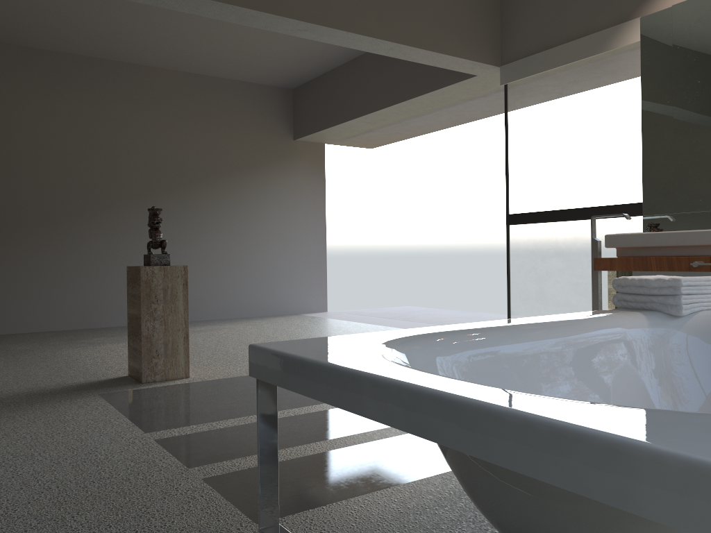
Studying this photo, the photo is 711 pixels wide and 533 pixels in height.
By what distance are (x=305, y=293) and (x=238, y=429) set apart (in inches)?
223

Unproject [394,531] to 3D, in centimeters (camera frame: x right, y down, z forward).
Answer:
(10, 72, 162)

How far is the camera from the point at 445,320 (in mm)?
7025

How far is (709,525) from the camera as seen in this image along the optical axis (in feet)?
2.10

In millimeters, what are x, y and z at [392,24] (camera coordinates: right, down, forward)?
(273, -1735, 4530)

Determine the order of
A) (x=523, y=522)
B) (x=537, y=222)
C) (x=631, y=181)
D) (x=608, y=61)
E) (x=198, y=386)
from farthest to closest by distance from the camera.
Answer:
(x=608, y=61), (x=631, y=181), (x=537, y=222), (x=198, y=386), (x=523, y=522)

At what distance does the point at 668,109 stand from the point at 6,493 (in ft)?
13.4

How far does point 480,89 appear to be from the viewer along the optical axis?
5.85m

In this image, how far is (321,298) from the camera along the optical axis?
8.43 metres

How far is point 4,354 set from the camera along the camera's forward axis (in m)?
4.93

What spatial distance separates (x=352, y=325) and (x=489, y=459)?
578 centimetres

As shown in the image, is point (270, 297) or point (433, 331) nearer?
point (433, 331)

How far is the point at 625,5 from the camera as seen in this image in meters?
4.23

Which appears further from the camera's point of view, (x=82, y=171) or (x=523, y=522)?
(x=82, y=171)

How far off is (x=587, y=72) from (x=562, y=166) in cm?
365

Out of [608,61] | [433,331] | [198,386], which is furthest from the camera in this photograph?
[608,61]

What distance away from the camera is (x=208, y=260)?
754 centimetres

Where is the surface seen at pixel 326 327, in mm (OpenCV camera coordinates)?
(-304, 712, 6489)

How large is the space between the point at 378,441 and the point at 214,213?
18.5ft

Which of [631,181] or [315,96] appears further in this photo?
[315,96]

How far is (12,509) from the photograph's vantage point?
71.1 inches

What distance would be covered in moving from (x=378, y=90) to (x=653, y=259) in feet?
12.6

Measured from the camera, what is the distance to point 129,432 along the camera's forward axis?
2616mm
